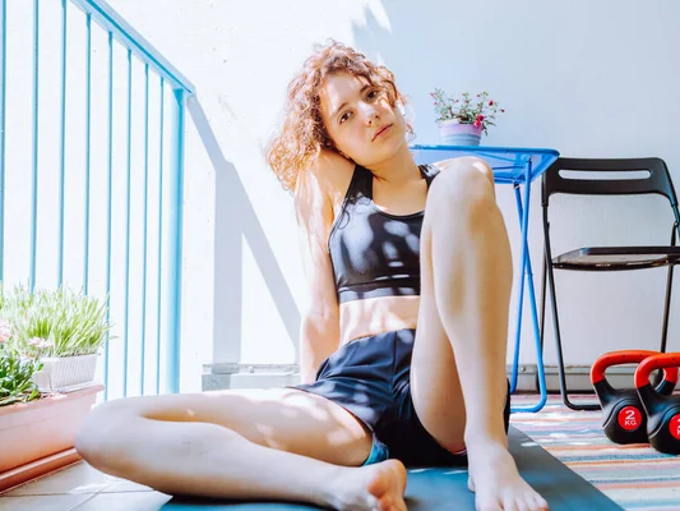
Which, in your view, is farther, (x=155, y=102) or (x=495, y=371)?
(x=155, y=102)

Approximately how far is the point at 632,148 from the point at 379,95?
1619 millimetres

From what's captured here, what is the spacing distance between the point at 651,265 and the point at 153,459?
73.0 inches

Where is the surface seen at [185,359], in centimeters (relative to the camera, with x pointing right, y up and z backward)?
(-59, -40, -237)

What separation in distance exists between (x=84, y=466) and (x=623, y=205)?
210 centimetres

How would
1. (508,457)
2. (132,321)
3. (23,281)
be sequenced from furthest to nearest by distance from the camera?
(132,321)
(23,281)
(508,457)

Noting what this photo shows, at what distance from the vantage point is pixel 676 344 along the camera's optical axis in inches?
93.6

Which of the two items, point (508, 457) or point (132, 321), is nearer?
point (508, 457)

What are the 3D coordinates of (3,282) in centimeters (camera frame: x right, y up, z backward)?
(-73, -6, -134)

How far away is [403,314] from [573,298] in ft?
5.04

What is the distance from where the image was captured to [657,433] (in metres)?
1.40

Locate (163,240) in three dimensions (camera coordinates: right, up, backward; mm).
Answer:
(-659, 55, -2305)

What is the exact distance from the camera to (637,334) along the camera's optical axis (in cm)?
238

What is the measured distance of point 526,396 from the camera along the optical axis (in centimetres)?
229

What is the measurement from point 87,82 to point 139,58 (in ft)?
1.32

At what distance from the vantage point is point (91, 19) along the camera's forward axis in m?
1.72

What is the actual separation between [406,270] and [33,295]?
0.84 m

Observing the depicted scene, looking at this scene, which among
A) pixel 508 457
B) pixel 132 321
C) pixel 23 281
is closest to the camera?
pixel 508 457

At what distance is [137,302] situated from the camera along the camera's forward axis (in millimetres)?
2249

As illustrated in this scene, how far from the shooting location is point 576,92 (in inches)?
95.5

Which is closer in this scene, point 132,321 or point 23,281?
point 23,281

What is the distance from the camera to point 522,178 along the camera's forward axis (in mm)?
2187

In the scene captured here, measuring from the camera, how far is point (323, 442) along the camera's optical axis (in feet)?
3.14
